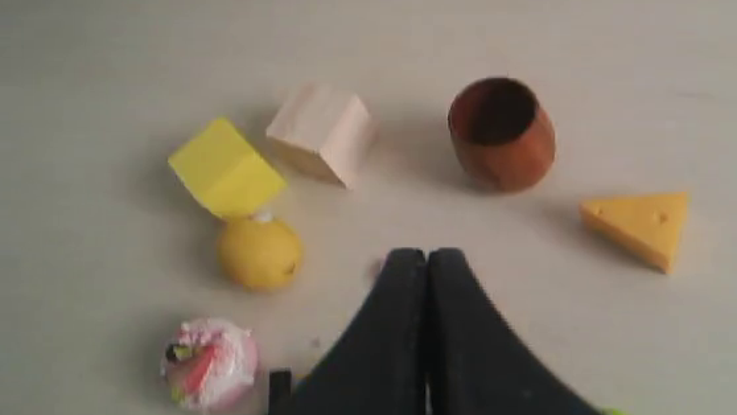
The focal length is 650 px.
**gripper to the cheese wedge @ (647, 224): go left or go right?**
right

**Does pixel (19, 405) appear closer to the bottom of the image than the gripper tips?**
yes

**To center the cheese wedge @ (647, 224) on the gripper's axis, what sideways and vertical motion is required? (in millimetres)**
right 151; down 143

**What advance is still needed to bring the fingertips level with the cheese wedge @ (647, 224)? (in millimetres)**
276

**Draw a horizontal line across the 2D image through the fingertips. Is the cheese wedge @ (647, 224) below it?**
no

